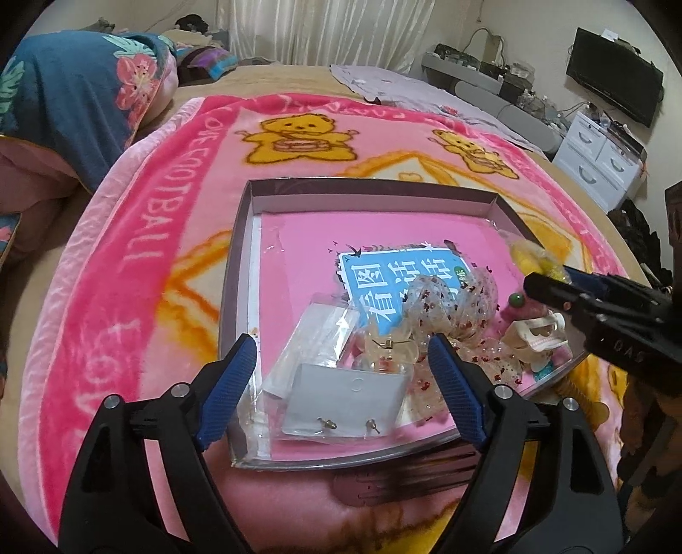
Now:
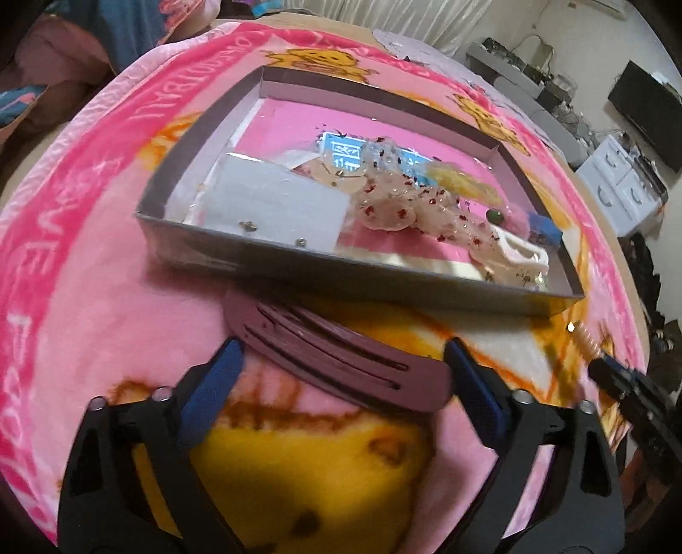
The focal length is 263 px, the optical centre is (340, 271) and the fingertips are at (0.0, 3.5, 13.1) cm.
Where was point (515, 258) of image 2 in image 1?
[540, 346]
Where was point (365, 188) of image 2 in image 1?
[418, 359]
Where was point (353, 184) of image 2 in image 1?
[403, 350]
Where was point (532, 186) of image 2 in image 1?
[529, 226]
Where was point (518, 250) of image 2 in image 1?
[540, 333]
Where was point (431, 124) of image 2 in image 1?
[432, 199]
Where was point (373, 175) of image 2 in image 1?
[420, 336]
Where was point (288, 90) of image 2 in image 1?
[284, 201]
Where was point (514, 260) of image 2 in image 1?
[539, 348]
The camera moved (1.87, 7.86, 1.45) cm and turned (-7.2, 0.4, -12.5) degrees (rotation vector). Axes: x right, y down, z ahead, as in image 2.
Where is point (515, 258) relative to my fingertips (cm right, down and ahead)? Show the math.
Match in image 1: (540, 346)
Lens distortion: too large to triangulate
Estimated depth ≈ 15.1 cm
Right of the camera ≈ 12.0 cm
Down from the camera ≈ -0.9 cm
From the fingertips = (right, down, depth) - fingertips = (12.0, -0.9, 15.1) - (0.0, 3.5, 13.1) = (12.0, -4.4, 2.0) cm
Is that point where the fingertips would close? no
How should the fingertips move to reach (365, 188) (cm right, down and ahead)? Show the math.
Match in image 1: (418, 359)
Lens distortion: small
With the camera's turn undone = (418, 359) rotated by (7.2, -0.4, 12.5) degrees = (397, 337)
Disparity in y = 337 - 188 = 149 px
Pixels from centre = 337 - 271 = 66 px
Depth = (focal length × move down - pixels from centre × move ahead) / disparity = (263 × 7.86 - 66 × 1.45) / 149 = (2067.18 - 95.7) / 149 = 1971.48 / 149 = 13.2 cm
Right of the camera = (x - centre x) × depth / focal length = (365 - 340) × 13.2 / 263 = 1.3 cm
Down from the camera = (y - centre y) × depth / focal length = (188 - 271) × 13.2 / 263 = -4.2 cm
From the fingertips = (right, down, depth) - fingertips = (1.3, -4.2, 13.2) - (0.0, 3.5, 13.1) = (1.3, -7.7, 0.1) cm
Is that point where the fingertips would close? no
